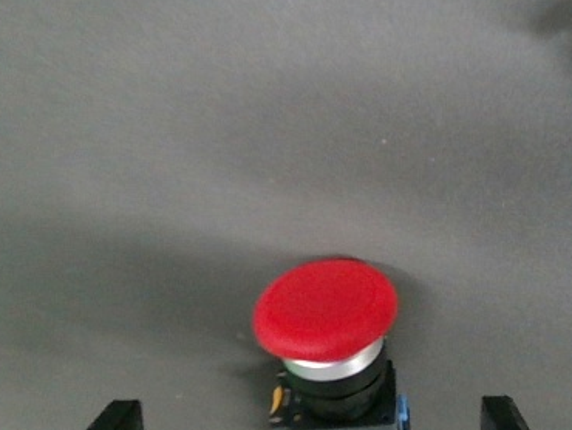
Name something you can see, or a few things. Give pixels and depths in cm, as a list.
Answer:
- red-capped button (334,389): 15.9 cm

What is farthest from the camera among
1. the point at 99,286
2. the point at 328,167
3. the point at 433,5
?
the point at 99,286

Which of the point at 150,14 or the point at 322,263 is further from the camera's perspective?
the point at 322,263

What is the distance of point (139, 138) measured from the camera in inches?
6.58

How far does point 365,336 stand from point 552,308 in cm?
6.4

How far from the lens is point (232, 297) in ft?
0.613

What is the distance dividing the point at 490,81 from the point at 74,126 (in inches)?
4.36

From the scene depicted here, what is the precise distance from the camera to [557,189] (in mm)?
157

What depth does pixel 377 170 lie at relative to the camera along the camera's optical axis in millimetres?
162

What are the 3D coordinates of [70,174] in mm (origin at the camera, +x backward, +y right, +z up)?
(-175, -60, 11)

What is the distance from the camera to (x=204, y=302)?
0.189 meters

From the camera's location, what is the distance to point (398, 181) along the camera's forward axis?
16.3cm

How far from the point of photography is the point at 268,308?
0.534 feet

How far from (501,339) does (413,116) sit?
0.255ft

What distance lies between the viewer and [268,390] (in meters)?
0.202

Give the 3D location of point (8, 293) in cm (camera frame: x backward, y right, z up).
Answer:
(-19.6, -8.6, -2.4)

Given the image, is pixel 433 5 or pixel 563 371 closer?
pixel 433 5
